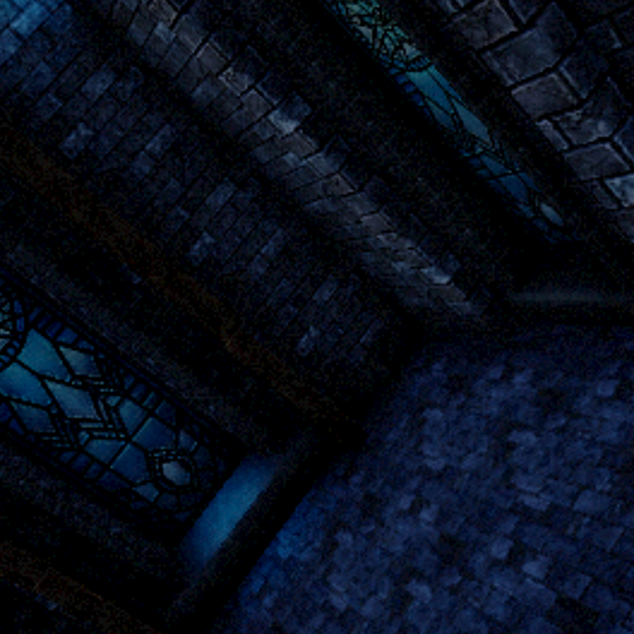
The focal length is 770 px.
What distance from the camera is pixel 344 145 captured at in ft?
22.2

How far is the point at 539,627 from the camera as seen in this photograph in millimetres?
4677

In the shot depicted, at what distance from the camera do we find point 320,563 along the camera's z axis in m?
7.27

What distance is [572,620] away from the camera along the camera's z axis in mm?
4512

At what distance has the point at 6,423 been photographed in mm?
7793

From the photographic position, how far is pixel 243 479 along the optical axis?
8.35 metres

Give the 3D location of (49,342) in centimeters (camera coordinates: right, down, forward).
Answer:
(-264, 29, 793)

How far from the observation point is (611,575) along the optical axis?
14.9 feet

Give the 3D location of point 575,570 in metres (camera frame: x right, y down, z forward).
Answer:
(1.70, 1.67, 4.78)

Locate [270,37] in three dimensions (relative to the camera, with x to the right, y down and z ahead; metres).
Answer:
(-0.33, -2.13, 6.22)

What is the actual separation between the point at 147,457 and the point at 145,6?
435 cm

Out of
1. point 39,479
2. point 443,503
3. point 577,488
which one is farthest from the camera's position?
point 39,479

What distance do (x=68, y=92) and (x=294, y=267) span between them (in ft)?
8.88

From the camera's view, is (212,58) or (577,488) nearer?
(577,488)

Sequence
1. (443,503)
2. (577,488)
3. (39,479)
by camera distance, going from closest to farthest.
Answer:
(577,488)
(443,503)
(39,479)

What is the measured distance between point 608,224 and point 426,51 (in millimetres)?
1684

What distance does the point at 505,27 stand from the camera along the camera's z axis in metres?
3.93

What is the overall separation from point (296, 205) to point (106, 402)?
2.86m

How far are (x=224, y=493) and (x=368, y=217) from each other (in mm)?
3482

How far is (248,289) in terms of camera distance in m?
8.24

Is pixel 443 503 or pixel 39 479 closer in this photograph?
pixel 443 503

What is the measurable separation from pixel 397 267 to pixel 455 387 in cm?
136

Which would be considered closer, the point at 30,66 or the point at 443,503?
the point at 443,503
